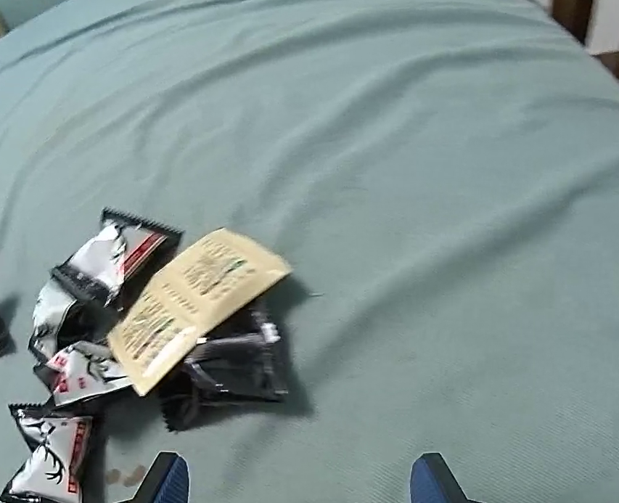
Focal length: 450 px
Question: What distance separates point 167,385 from the camera?
Answer: approx. 21 cm

Question: How far does the camera sit from point 84,192?
Answer: approx. 32 cm

Question: 43 cm — is point 91,344 closer than that to the camera? Return a boolean.
Answer: true

Question: Depth to point 582,178, please.
Answer: approx. 26 cm

